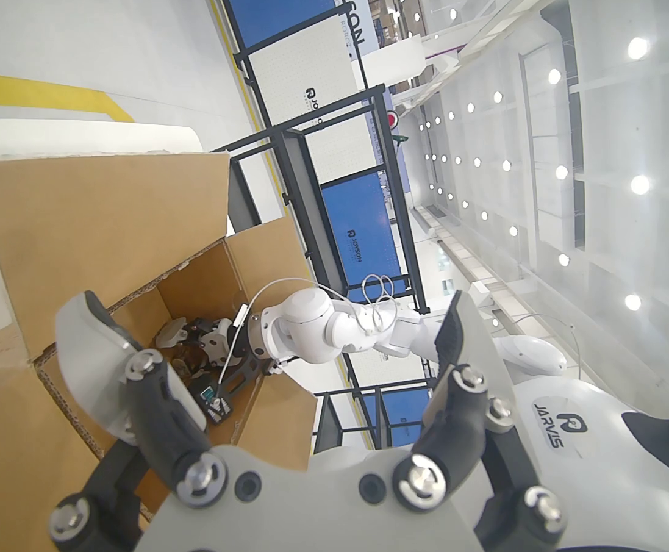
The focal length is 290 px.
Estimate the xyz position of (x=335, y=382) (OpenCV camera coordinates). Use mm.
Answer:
(7, 1199, 3287)

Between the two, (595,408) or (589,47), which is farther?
(589,47)

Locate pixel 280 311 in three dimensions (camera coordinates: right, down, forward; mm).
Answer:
(-79, 52, 427)

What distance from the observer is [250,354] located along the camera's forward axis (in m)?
0.424

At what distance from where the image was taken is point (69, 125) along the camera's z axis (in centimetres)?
37.3

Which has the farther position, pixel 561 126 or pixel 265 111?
pixel 561 126

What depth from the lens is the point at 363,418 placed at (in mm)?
3776

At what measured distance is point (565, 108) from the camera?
3.922m

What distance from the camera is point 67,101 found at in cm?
98.1

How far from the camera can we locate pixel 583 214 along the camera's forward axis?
4.317m

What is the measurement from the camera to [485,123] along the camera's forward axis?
5247mm

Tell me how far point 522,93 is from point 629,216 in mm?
2243

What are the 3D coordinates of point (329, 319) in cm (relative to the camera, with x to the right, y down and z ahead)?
(-0.8, 6.1, 41.3)

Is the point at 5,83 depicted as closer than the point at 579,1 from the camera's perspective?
Yes

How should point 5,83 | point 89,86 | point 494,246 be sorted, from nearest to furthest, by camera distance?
point 5,83
point 89,86
point 494,246

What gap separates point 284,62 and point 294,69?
0.116 meters

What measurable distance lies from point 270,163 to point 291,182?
2333 mm

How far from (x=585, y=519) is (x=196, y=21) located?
3141 millimetres

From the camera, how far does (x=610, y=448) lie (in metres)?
0.341

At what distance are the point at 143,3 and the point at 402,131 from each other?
5.577m

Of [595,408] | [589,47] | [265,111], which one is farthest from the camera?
[589,47]

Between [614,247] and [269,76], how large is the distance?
4.770 m

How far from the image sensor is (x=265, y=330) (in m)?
0.417
